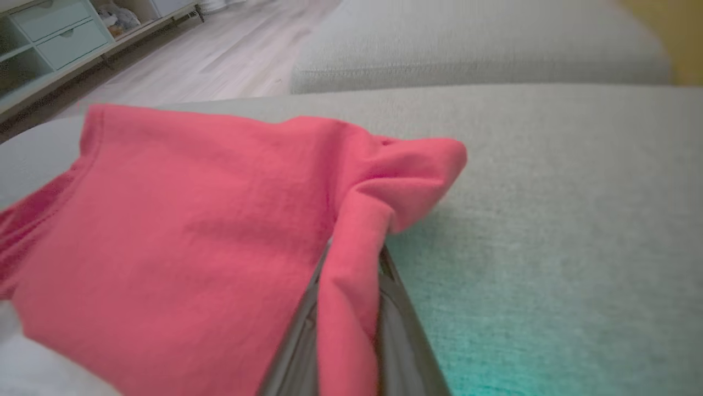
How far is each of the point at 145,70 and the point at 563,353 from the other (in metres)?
2.35

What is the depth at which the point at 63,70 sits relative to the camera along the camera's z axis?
1.43 m

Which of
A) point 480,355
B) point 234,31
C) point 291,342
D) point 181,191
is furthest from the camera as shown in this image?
point 234,31

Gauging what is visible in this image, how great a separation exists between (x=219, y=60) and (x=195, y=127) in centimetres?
180.9

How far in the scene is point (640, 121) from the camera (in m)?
0.17

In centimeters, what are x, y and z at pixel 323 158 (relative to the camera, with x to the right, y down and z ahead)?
(-1.2, -2.6, 11.4)

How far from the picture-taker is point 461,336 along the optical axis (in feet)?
0.31

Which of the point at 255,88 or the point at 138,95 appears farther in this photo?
the point at 138,95

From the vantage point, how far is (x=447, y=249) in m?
0.12

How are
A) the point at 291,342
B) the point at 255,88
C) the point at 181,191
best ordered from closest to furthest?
the point at 291,342 < the point at 181,191 < the point at 255,88

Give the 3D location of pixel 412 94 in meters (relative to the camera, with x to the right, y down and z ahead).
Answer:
(0.053, -0.110, 0.237)

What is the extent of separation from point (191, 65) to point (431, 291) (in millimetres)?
2016

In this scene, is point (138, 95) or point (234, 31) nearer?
point (138, 95)

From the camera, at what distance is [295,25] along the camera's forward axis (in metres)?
1.79

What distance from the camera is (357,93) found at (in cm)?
25.8

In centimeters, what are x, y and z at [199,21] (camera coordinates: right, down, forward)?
(-139.9, -181.4, 240.5)

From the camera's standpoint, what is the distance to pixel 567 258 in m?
0.11

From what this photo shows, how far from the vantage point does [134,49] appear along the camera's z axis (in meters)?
2.10

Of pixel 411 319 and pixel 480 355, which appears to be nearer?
pixel 411 319

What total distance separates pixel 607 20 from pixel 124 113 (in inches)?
22.58

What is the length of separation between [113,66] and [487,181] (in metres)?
2.73

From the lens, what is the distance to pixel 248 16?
7.266 ft
